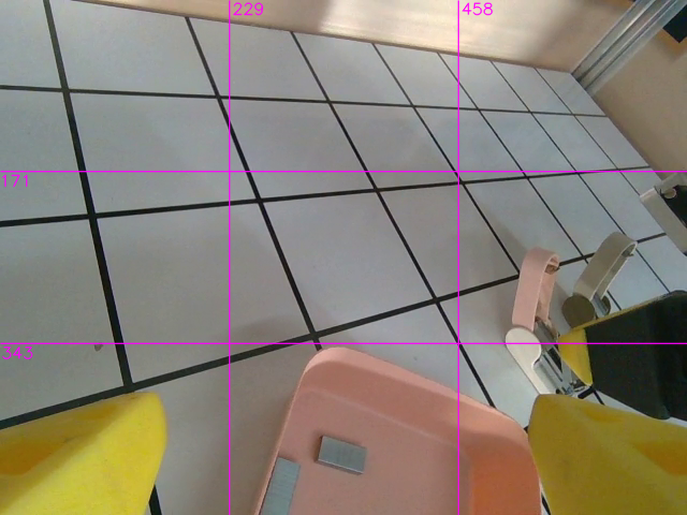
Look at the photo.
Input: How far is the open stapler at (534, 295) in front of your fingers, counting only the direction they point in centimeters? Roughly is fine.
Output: 17
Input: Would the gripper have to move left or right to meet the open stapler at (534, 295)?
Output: right
